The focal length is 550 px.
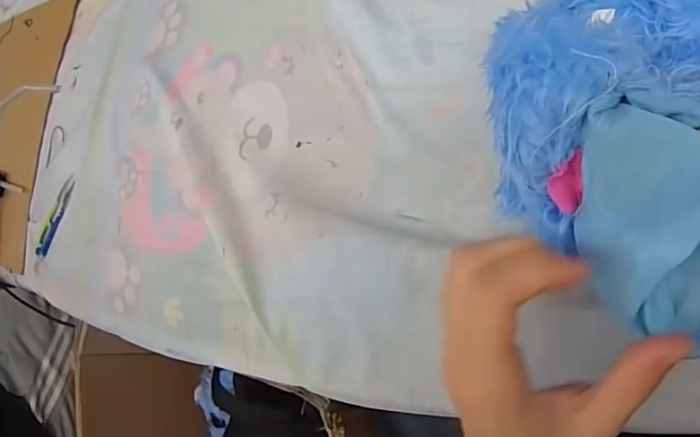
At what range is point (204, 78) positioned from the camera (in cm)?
46.8

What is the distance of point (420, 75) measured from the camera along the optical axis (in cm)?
36.3

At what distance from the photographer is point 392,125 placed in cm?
36.6

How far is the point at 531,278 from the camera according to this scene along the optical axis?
0.580ft

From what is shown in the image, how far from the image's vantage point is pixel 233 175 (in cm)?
42.7

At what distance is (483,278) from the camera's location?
0.180m
